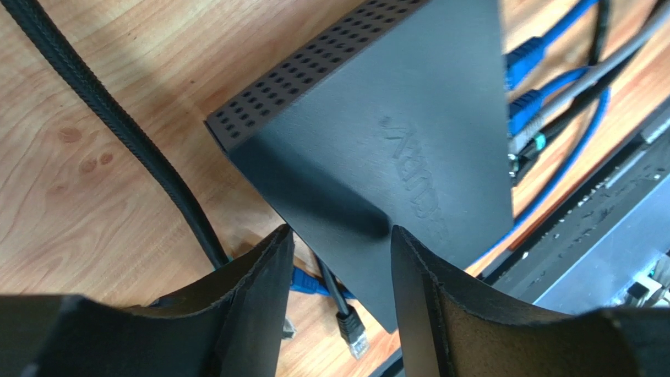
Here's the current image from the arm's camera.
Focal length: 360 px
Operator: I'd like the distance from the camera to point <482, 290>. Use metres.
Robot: Roughly 0.082 metres from the viewpoint.
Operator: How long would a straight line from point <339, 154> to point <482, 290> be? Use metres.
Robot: I'd say 0.058 metres.
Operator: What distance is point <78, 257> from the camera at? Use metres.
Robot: 0.124 metres, roughly.
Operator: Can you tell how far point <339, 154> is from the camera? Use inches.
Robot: It's 4.5 inches away.
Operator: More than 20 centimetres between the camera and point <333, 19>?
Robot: no
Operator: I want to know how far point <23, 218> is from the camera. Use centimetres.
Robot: Its depth is about 10.9 centimetres.
